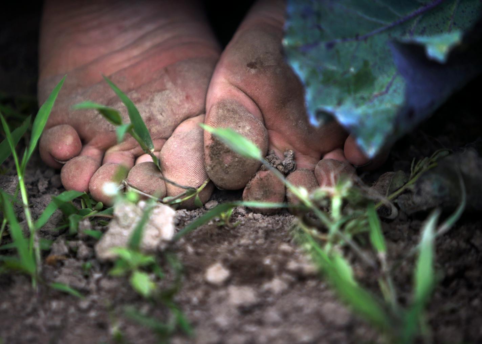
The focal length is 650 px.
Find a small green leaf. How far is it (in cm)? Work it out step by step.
Position in the image: (41, 122)
Endpoints: (21, 169), (66, 75)
Apparent size = √((66 − 21)² + (169 − 75)²) = 104 px
Physical size ≈ 4.1 cm
Depth = focal length × physical size / apparent size = 650 × 4.1 / 104 = 25.6 cm
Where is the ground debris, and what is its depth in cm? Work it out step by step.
Position in the image: (129, 223)
Endpoints: (95, 246), (174, 214)
Apparent size = √((174 − 95)² + (246 − 214)²) = 85 px
Physical size ≈ 3.0 cm
Depth = focal length × physical size / apparent size = 650 × 3.0 / 85 = 22.9 cm
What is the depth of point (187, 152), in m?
0.276
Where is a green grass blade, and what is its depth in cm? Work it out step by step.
Position in the image: (348, 287)
Endpoints: (301, 237), (387, 327)
Apparent size = √((387 − 301)² + (327 − 237)²) = 124 px
Physical size ≈ 3.6 cm
Depth = focal length × physical size / apparent size = 650 × 3.6 / 124 = 18.9 cm
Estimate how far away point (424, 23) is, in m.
0.266
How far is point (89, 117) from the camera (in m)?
0.301
